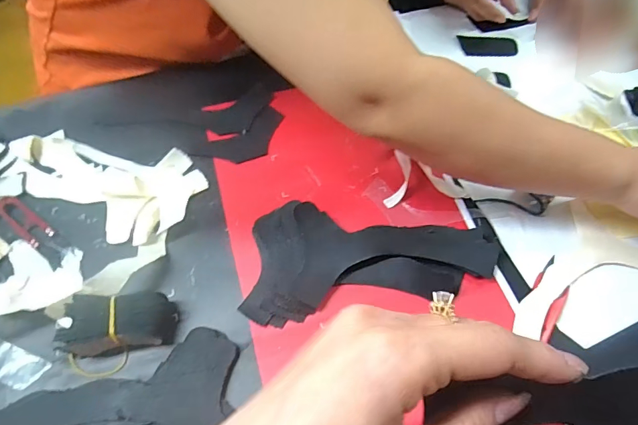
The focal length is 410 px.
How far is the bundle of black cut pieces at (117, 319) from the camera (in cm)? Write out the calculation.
Endpoints: (57, 327), (179, 320)
Actual size ≈ 10.1 cm
Apparent size = √((179 − 57)² + (327 − 320)²) = 122 px
Distance = focal length × actual size ÷ apparent size = 410 × 10.1 ÷ 122 = 33.9 cm
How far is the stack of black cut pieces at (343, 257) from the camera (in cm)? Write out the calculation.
Endpoints: (252, 235), (494, 272)
Actual size ≈ 22.1 cm
Apparent size = √((494 − 252)² + (272 − 235)²) = 245 px
Distance = focal length × actual size ÷ apparent size = 410 × 22.1 ÷ 245 = 37.0 cm
